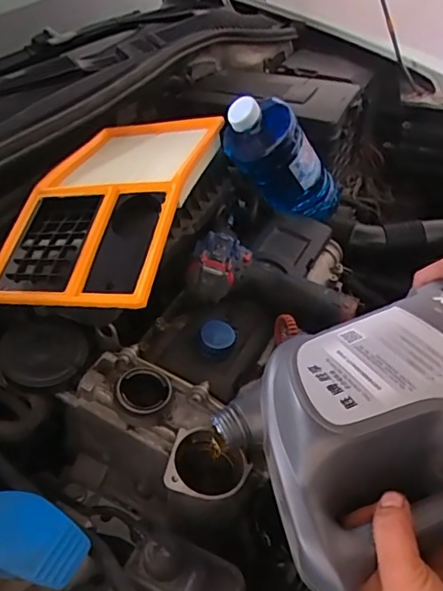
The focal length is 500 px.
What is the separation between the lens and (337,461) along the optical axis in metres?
0.362

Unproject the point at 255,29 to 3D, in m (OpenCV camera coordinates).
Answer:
(0.074, -0.597, 1.173)

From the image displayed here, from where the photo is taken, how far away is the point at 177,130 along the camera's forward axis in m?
0.734

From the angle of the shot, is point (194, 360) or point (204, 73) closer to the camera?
point (194, 360)

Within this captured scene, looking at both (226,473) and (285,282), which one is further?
(285,282)

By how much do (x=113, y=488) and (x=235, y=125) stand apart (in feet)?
1.591

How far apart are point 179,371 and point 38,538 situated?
0.734ft

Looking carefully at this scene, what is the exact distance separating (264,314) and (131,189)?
0.212m

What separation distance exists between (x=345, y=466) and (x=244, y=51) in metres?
1.022

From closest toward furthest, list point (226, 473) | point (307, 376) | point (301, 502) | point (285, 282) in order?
point (301, 502) < point (307, 376) < point (226, 473) < point (285, 282)

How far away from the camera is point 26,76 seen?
739 millimetres

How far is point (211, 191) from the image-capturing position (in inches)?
28.97

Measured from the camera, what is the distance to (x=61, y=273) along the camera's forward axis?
1.649 ft

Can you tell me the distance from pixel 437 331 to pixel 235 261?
0.807 ft

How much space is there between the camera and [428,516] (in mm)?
348

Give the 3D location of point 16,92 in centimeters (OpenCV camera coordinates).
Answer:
(-29.4, -29.0, 71.0)

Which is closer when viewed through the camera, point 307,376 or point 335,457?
point 335,457

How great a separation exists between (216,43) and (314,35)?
30.0cm

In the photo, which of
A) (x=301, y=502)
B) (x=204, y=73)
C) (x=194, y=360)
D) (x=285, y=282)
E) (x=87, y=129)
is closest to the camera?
(x=301, y=502)

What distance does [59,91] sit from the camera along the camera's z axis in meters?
0.744

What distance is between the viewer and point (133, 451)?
49.9 centimetres

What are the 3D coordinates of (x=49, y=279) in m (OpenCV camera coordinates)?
(-0.176, -0.016, 0.498)

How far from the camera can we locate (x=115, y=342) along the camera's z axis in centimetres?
54.4
